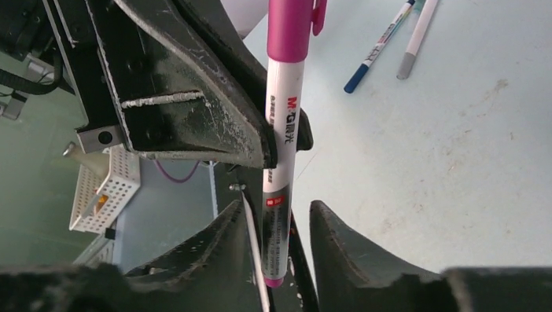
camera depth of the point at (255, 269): 442 millimeters
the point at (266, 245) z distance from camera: 125 millimeters
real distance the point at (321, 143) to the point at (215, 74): 357 millimeters
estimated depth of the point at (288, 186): 110 millimeters
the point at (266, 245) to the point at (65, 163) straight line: 1577 millimeters
